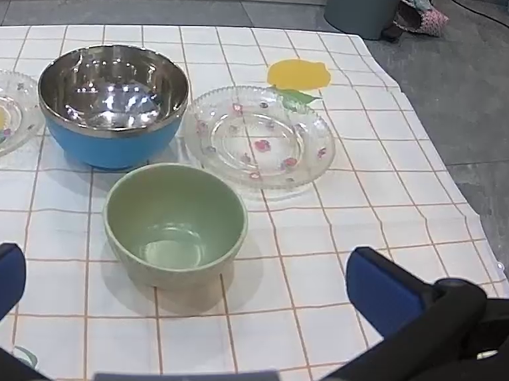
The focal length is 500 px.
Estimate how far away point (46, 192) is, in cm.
40.3
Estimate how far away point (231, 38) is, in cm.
63.2
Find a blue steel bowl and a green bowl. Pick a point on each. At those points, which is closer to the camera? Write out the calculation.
Blue steel bowl: pixel (112, 105), depth ≈ 43.7 cm
Green bowl: pixel (175, 222), depth ≈ 37.5 cm
Compare the depths: 37.5 < 43.7
Closer to the camera: green bowl
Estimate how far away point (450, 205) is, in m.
0.434
